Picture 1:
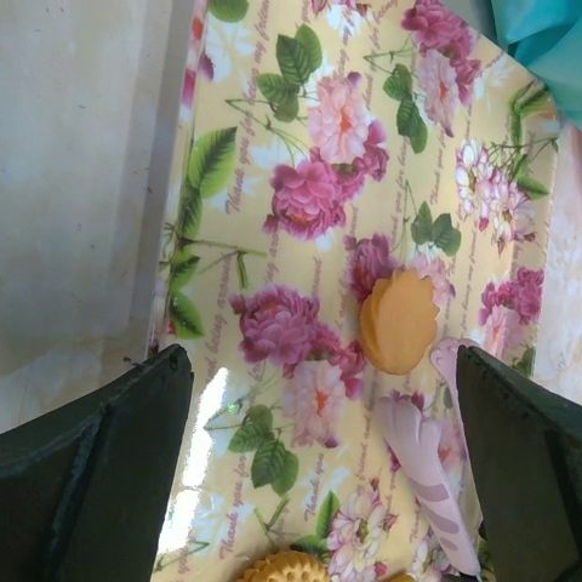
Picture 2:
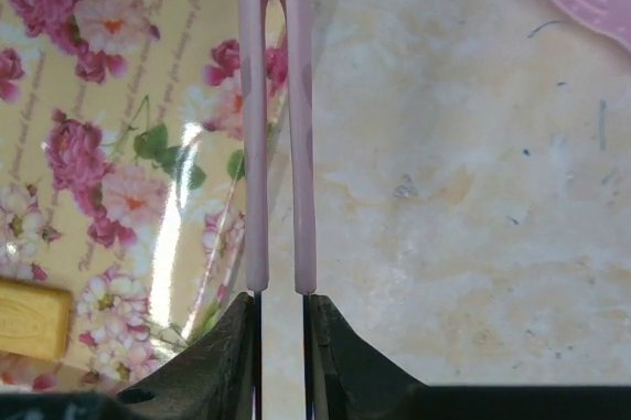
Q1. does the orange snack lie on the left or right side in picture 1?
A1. right

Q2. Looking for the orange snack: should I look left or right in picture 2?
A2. left

